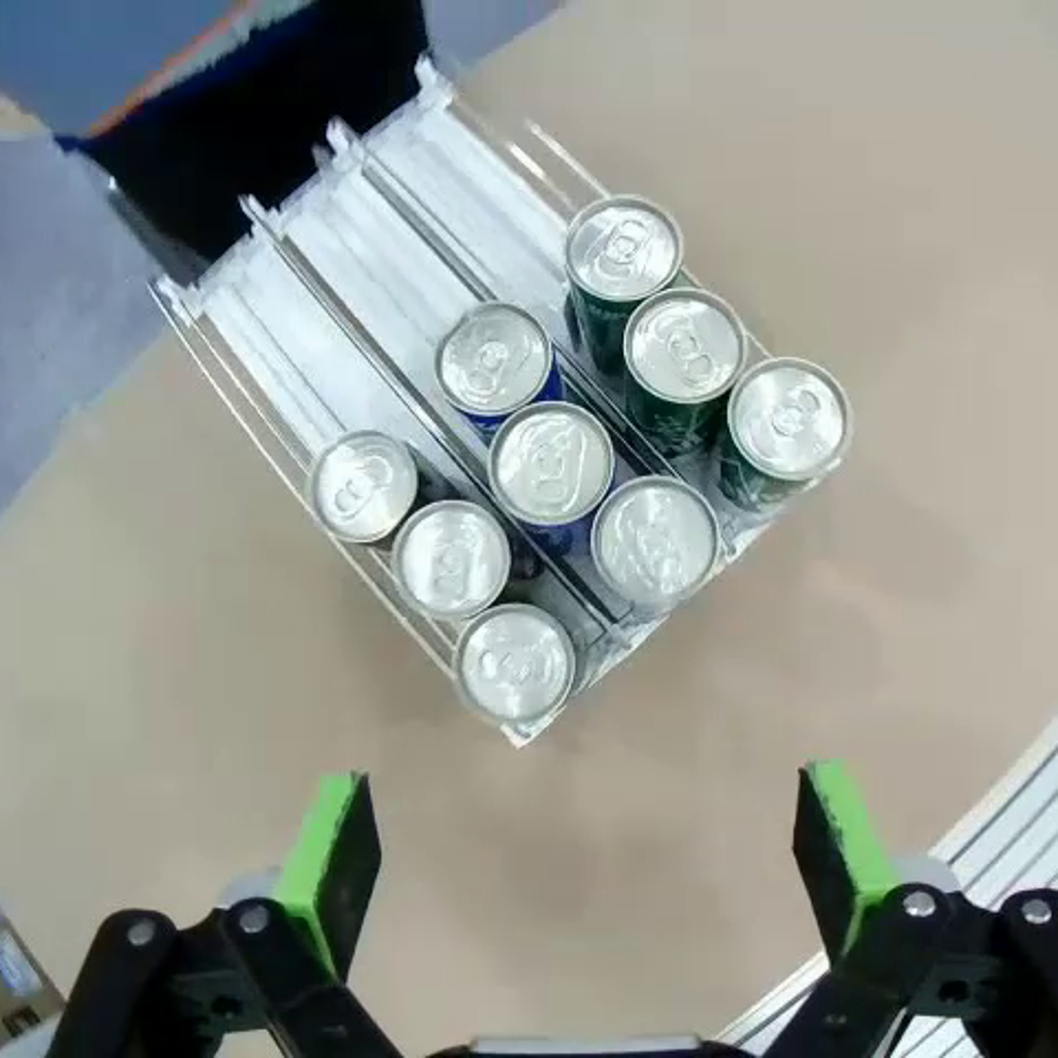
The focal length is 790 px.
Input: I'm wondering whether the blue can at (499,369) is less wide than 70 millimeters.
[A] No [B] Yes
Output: B
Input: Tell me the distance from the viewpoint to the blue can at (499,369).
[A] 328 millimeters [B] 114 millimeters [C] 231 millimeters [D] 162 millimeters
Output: A
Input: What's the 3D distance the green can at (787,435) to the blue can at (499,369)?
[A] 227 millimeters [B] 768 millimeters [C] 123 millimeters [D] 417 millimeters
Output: C
